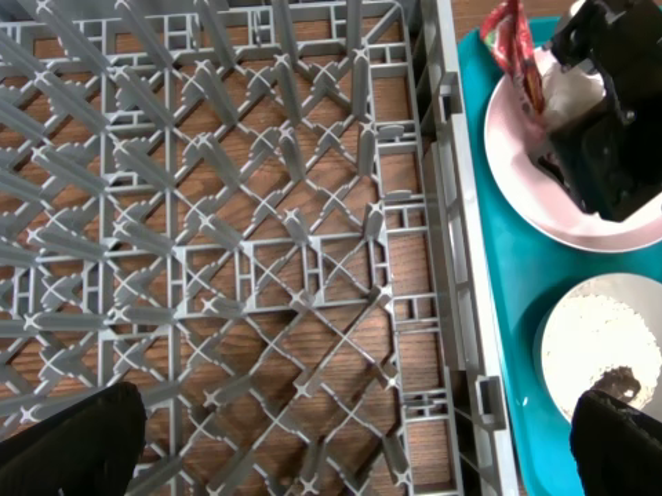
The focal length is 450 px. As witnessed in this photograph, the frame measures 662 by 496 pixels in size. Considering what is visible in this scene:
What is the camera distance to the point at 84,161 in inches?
14.52

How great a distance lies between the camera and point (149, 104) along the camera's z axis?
1.118 ft

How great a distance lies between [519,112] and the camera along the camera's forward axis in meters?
0.363

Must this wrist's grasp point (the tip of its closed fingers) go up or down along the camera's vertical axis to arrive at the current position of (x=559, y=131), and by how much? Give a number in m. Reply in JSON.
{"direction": "up", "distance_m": 0.110}

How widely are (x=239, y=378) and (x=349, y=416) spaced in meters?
0.081

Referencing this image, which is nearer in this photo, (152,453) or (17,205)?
(152,453)

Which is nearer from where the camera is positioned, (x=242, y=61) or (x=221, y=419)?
(x=221, y=419)

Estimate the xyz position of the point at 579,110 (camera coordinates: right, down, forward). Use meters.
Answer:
(0.180, -0.099, 0.312)

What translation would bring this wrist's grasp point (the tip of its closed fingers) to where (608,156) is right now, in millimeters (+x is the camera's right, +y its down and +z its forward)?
(162, -89, 163)

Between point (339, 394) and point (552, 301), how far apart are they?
184 mm

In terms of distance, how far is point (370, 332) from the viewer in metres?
0.339

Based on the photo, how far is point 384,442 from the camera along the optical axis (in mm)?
310

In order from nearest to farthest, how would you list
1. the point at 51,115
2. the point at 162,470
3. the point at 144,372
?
the point at 162,470 → the point at 144,372 → the point at 51,115

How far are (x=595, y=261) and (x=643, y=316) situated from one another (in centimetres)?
5.4

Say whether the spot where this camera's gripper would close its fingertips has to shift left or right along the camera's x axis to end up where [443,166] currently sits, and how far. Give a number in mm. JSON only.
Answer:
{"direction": "right", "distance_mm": 71}

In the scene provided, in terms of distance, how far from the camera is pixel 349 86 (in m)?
0.376

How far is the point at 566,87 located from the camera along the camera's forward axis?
0.321 metres

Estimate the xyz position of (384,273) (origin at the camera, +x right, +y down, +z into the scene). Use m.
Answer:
(0.041, 0.020, 0.343)

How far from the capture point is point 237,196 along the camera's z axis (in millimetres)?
364

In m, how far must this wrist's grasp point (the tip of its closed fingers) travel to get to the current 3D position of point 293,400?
0.246

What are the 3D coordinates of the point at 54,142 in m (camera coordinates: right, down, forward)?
(-0.225, -0.086, 0.379)

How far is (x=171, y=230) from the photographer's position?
1.159 ft

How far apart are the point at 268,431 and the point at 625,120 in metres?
0.309

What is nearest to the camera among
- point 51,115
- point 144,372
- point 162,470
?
point 162,470

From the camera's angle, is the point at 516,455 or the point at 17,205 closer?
the point at 516,455

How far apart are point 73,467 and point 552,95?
357 mm

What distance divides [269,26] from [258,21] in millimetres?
12
